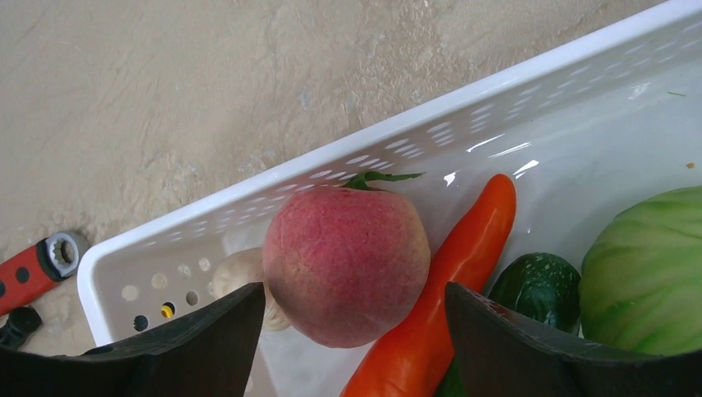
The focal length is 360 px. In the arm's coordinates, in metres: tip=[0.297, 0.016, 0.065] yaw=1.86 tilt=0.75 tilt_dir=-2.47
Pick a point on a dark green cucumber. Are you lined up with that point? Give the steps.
Dark green cucumber: at (538, 281)
Where the gripper would land if lowered vertically: (351, 291)
Gap right in the image ≈ 0.072 m
Gap up in the image ≈ 0.005 m
Image right, in the arm's axes = (cos(yaw), sin(yaw)) = (cos(1.86), sin(1.86)) = (-0.285, 0.958)
Image up, in the arm's axes = (-sin(yaw), cos(yaw)) = (-0.958, -0.285)
Move = gap right × image right + gap up × image up = 0.072 × (-0.285, 0.958) + 0.005 × (-0.958, -0.285) = (-0.025, 0.068) m
New position = tip + move = (0.297, 0.016) + (-0.025, 0.068) = (0.272, 0.084) m
Length of the move = √((-0.025)² + 0.068²) = 0.072 m
Lined up (within 0.02 m)? 0.072 ≥ 0.02, so no
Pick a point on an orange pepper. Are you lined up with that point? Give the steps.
Orange pepper: at (463, 264)
Where the gripper would land if lowered vertically: (351, 291)
Gap right in the image ≈ 0.043 m
Gap up in the image ≈ 0.008 m
Image right, in the arm's axes = (cos(yaw), sin(yaw)) = (cos(1.86), sin(1.86)) = (-0.285, 0.958)
Image up, in the arm's axes = (-sin(yaw), cos(yaw)) = (-0.958, -0.285)
Move = gap right × image right + gap up × image up = 0.043 × (-0.285, 0.958) + 0.008 × (-0.958, -0.285) = (-0.020, 0.039) m
New position = tip + move = (0.297, 0.016) + (-0.020, 0.039) = (0.277, 0.055) m
Length of the move = √((-0.020)² + 0.039²) = 0.044 m
Lined up (within 0.02 m)? 0.044 ≥ 0.02, so no
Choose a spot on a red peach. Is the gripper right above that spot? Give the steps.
Red peach: at (343, 273)
Where the gripper would land if lowered vertically: (351, 291)
Gap right in the image ≈ 0.002 m
Gap up in the image ≈ 0.012 m
Image right, in the arm's axes = (cos(yaw), sin(yaw)) = (cos(1.86), sin(1.86)) = (-0.285, 0.958)
Image up, in the arm's axes = (-sin(yaw), cos(yaw)) = (-0.958, -0.285)
Move = gap right × image right + gap up × image up = 0.002 × (-0.285, 0.958) + 0.012 × (-0.958, -0.285) = (-0.012, -0.002) m
New position = tip + move = (0.297, 0.016) + (-0.012, -0.002) = (0.285, 0.014) m
Length of the move = √((-0.012)² + (-0.002)²) = 0.012 m
Lined up (within 0.02 m)? 0.012 < 0.02, so yes
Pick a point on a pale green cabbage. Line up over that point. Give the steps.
Pale green cabbage: at (645, 264)
Where the gripper would land if lowered vertically: (351, 291)
Gap right in the image ≈ 0.098 m
Gap up in the image ≈ 0.019 m
Image right, in the arm's axes = (cos(yaw), sin(yaw)) = (cos(1.86), sin(1.86)) = (-0.285, 0.958)
Image up, in the arm's axes = (-sin(yaw), cos(yaw)) = (-0.958, -0.285)
Move = gap right × image right + gap up × image up = 0.098 × (-0.285, 0.958) + 0.019 × (-0.958, -0.285) = (-0.046, 0.088) m
New position = tip + move = (0.297, 0.016) + (-0.046, 0.088) = (0.251, 0.104) m
Length of the move = √((-0.046)² + 0.088²) = 0.099 m
Lined up before moving (within 0.02 m)? 0.099 ≥ 0.02, so no
